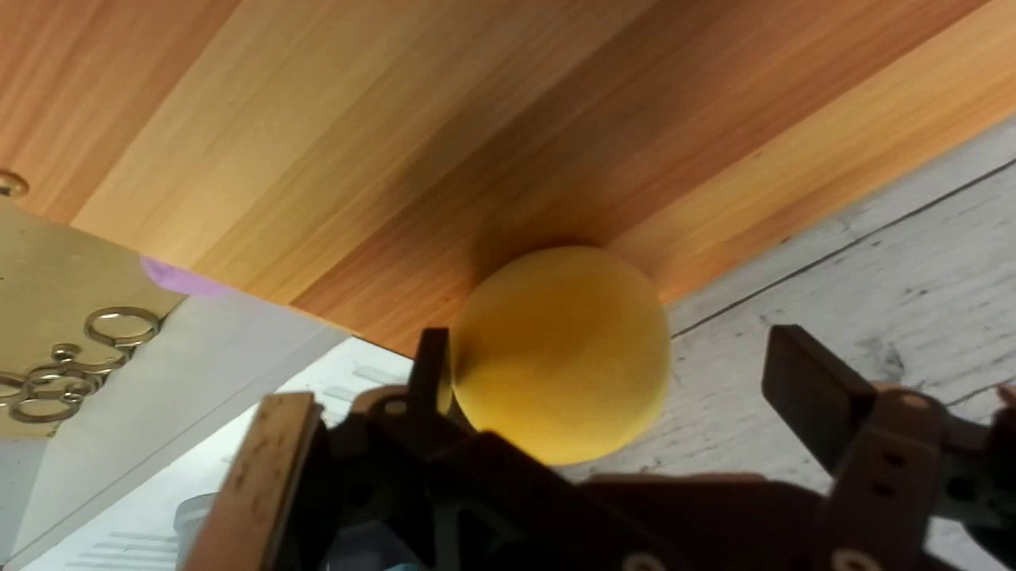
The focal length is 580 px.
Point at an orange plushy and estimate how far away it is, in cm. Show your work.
Pixel: (561, 357)
Opposite edges: (548, 248), (572, 464)
Size in the image = sqrt((572 - 548)**2 + (464 - 248)**2) = 217 px
Actual size ~ 6.0 cm
Depth = focal length * actual size / size in the image = 580 * 6.0 / 217 = 16.0 cm
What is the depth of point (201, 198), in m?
0.15
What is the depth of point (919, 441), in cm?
10.6
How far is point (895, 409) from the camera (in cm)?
11.6
